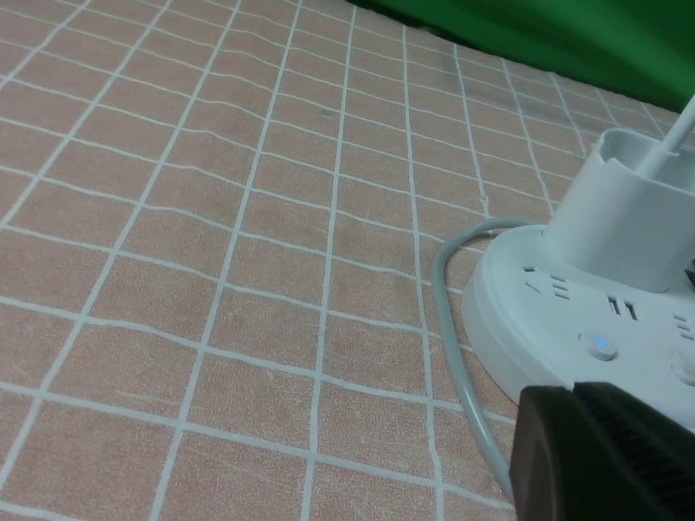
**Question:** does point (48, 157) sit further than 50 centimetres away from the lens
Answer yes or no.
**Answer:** No

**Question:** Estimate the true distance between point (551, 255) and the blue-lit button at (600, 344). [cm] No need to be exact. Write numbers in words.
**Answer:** Six centimetres

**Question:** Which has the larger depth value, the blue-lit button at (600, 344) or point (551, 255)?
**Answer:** Point (551, 255)

